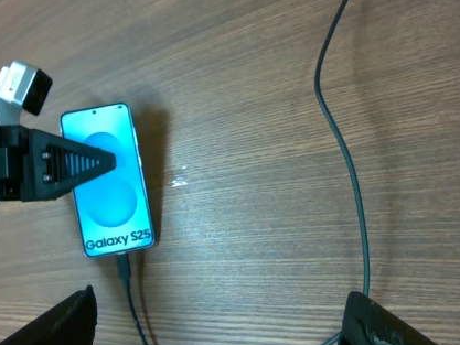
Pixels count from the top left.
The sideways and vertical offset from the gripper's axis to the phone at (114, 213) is 10.3 cm left and 10.3 cm down.
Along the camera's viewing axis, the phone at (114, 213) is 34.5 cm out.
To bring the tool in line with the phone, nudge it left.
